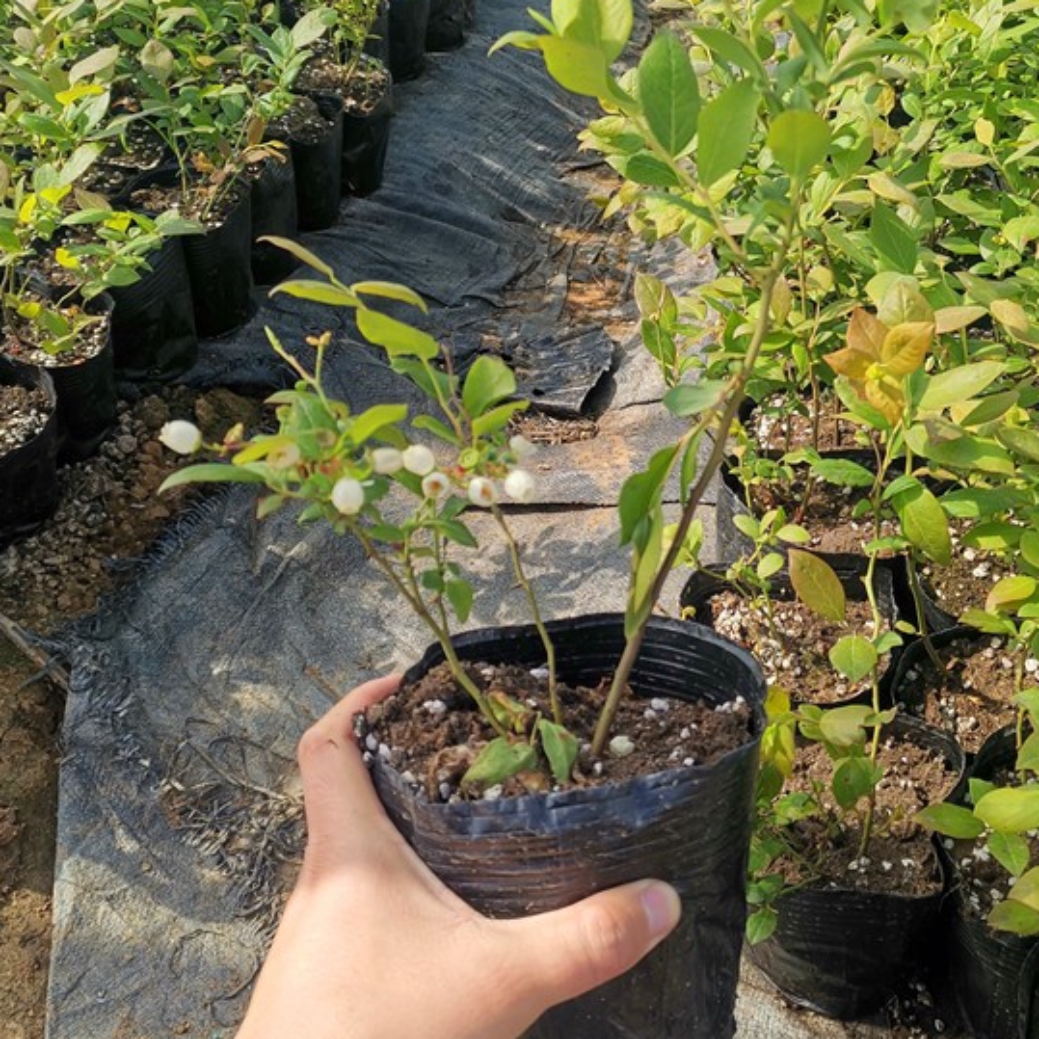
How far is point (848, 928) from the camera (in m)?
0.748
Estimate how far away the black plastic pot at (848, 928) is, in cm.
81.0
